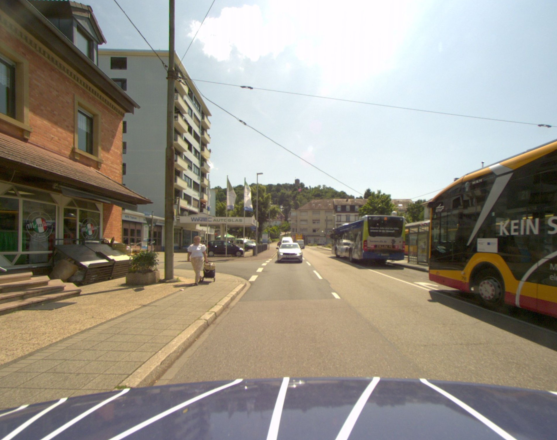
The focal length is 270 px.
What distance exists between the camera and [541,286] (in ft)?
14.3

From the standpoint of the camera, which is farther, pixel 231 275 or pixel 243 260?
pixel 243 260

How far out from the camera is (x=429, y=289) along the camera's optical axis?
28.6 feet

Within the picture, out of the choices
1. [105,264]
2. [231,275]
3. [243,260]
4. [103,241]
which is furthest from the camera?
[243,260]

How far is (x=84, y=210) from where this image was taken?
38.7 feet

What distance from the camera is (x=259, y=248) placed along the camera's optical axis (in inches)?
1276

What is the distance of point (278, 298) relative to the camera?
776 centimetres

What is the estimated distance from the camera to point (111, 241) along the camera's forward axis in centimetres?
1144

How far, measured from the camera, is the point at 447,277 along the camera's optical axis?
23.1ft

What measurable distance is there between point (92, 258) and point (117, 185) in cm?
413

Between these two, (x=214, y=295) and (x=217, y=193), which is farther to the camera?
(x=217, y=193)

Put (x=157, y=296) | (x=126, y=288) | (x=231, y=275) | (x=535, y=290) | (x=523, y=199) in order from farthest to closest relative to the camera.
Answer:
(x=231, y=275), (x=126, y=288), (x=157, y=296), (x=523, y=199), (x=535, y=290)

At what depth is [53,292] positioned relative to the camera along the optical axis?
6551mm

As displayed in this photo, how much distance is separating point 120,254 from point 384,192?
2055 inches

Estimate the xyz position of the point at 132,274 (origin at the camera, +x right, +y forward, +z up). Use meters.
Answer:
(-4.88, 8.95, -1.84)

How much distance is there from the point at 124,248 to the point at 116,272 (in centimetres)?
137

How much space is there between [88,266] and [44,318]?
3750 mm

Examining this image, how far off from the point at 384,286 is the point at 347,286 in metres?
1.32

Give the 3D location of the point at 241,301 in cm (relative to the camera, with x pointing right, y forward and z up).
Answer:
(-105, 760, -239)

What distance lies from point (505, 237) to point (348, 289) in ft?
15.1

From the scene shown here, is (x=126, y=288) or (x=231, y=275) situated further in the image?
(x=231, y=275)

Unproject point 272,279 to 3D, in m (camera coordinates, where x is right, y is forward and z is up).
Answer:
(-0.24, 11.86, -2.69)

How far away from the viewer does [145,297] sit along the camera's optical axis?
7.42 metres
